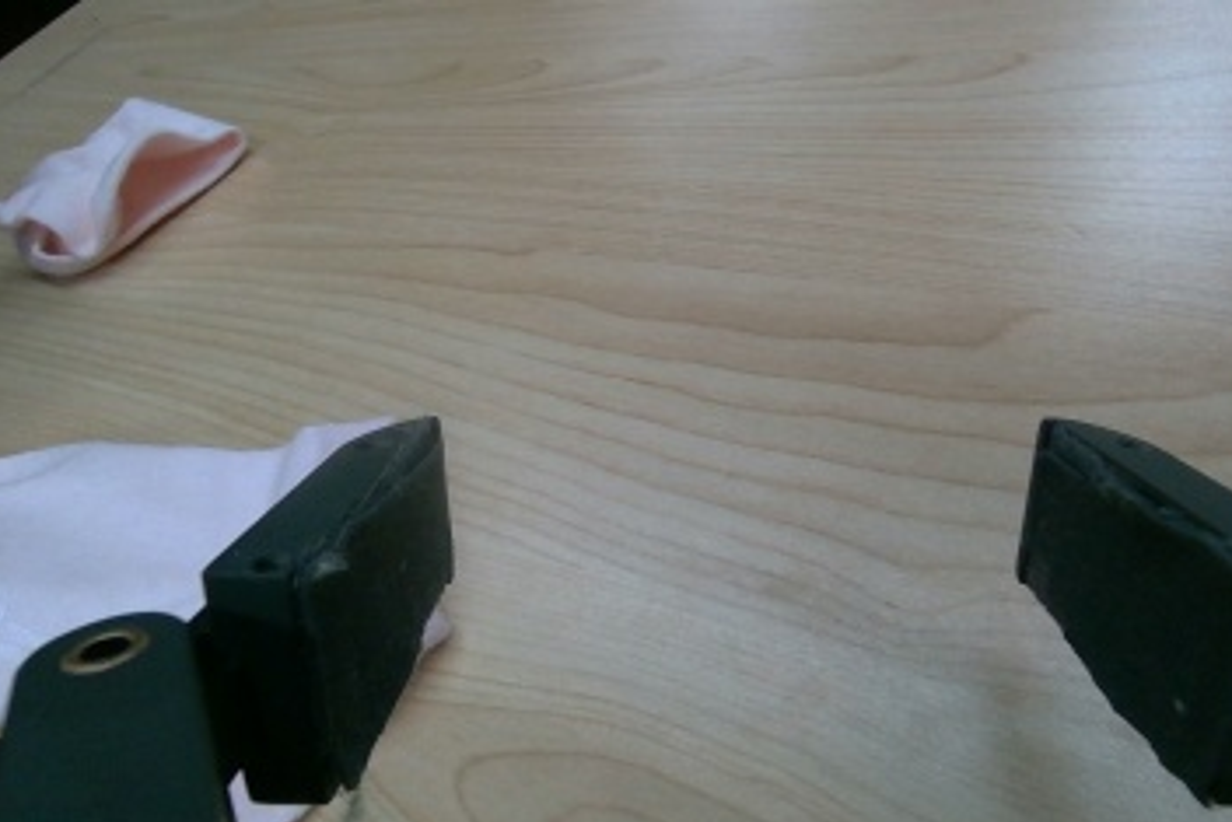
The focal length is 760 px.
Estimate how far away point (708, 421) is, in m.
0.17
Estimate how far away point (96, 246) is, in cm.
27.1
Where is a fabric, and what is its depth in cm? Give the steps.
Location: (110, 183)
Edges: (18, 243), (209, 120)
Span in pixels = sqrt((209 - 18)^2 + (243 - 120)^2) = 227 px
Physical span: about 8.2 cm
Depth = focal length * physical span / span in pixels = 760 * 8.2 / 227 = 27.5 cm
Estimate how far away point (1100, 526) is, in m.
0.08
